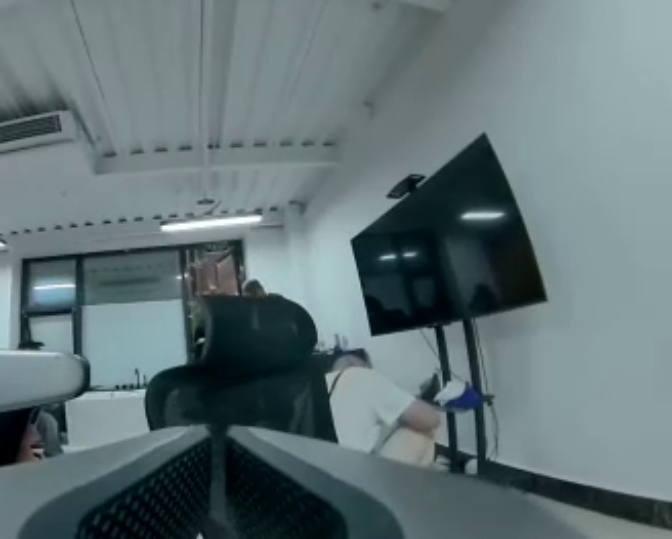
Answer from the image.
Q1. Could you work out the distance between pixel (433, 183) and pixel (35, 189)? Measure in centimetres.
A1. 333 centimetres

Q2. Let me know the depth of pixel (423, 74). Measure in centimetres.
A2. 191 centimetres

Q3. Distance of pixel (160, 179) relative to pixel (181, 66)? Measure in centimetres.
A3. 137 centimetres

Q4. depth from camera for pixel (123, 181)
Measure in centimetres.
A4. 245 centimetres

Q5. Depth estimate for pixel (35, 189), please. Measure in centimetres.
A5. 197 centimetres

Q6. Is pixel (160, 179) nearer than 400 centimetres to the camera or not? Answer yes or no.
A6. yes

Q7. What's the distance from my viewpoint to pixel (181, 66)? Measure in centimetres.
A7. 160 centimetres

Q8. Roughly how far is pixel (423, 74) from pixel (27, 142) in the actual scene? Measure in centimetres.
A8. 267 centimetres

